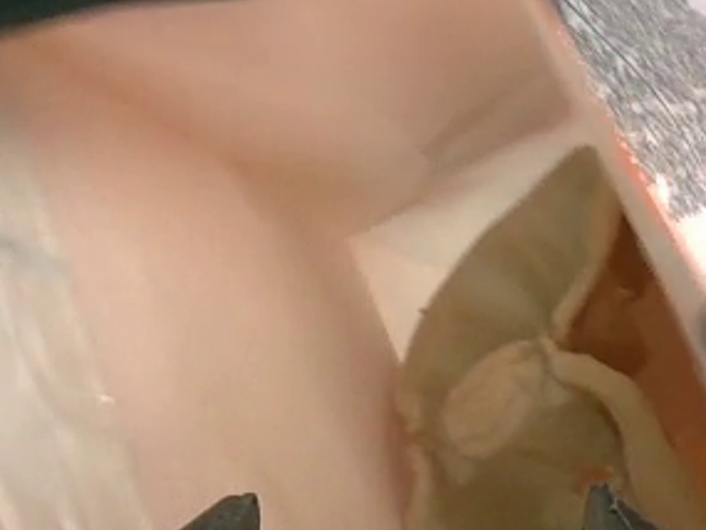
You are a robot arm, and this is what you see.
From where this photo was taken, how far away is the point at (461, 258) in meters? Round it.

0.37

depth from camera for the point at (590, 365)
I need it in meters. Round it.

0.26

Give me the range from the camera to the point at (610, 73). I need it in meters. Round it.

0.39

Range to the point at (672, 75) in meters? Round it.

0.38

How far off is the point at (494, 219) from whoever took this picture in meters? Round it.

0.38

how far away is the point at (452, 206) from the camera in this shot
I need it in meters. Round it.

0.39

